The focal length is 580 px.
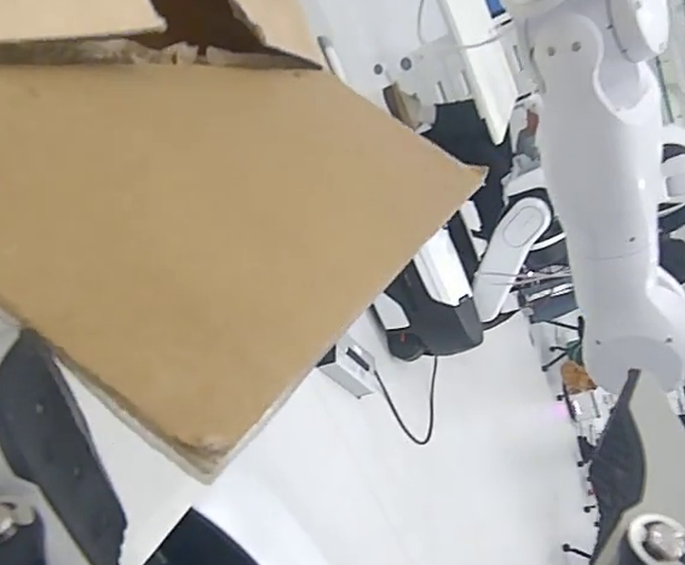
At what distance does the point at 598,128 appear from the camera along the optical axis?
0.467 m

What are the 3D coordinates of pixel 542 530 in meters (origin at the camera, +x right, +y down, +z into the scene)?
(1.293, 1.594, 3.559)

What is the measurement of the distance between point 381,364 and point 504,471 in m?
1.458

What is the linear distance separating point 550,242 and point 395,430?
0.916m

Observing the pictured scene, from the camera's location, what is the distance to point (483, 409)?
3.163 meters

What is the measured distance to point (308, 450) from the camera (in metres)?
1.661

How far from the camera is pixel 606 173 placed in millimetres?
492

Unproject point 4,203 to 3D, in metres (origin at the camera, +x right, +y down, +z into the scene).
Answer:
(-0.078, -0.018, 0.133)

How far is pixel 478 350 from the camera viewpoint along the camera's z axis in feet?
11.053

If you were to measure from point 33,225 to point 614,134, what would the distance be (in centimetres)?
45.1

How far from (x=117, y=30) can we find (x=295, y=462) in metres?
1.516

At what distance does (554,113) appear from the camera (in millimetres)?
476

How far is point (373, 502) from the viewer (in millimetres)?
1876

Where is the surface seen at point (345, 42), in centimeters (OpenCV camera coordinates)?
(1.4, -111.4, 281.9)

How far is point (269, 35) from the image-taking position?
12.00 inches

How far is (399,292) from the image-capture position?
80.85 inches
